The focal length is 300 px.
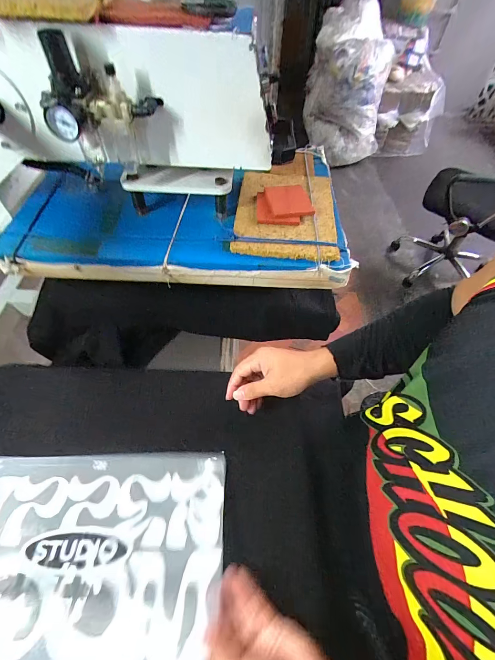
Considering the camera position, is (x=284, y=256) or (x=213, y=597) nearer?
(x=213, y=597)

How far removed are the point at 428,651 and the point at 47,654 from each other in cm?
37.0

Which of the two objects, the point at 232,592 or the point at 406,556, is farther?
the point at 232,592

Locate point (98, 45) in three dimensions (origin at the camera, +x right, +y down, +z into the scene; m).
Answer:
(-0.178, -0.342, 0.358)

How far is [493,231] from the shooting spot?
57.97 inches

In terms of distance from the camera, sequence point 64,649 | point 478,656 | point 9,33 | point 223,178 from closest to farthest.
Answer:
point 478,656, point 64,649, point 9,33, point 223,178

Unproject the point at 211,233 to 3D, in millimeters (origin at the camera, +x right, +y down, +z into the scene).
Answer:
(-63, -169, 522)

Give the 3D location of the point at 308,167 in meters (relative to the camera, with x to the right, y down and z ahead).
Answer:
(0.132, -0.353, 0.648)

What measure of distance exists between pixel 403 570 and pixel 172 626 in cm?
25.0

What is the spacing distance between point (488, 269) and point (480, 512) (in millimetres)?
240

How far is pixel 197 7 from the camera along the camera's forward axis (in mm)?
353

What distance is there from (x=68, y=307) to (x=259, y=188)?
1.535 ft

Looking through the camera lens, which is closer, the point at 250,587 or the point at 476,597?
the point at 476,597

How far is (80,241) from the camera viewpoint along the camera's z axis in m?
0.518

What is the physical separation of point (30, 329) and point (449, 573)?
75.1 centimetres

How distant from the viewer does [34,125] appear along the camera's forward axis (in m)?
0.441

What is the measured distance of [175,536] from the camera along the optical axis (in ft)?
1.209

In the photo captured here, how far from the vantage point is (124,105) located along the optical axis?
1.268 ft

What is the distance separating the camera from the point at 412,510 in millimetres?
238

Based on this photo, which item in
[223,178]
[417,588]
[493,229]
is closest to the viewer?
[417,588]

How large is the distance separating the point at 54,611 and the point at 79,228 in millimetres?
536

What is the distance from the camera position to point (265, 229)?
53.5cm

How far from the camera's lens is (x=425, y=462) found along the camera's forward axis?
0.776ft
